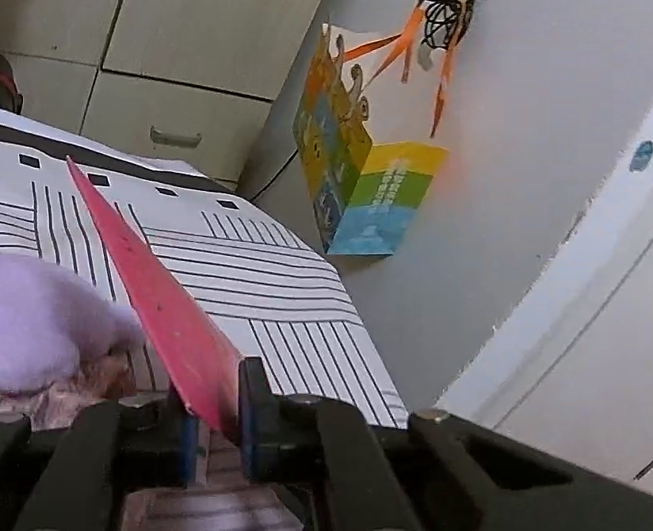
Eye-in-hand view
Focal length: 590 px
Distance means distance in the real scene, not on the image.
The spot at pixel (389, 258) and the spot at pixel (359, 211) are 11.3 cm apart.
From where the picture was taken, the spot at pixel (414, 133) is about 68.5 cm away.
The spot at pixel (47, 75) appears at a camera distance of 84.2 cm.
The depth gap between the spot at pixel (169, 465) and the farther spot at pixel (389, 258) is 71.3 cm.
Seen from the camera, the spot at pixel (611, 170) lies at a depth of 53.8 cm.
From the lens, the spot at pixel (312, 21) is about 103.0 cm away.
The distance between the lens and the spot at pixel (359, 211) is 72.3 cm.
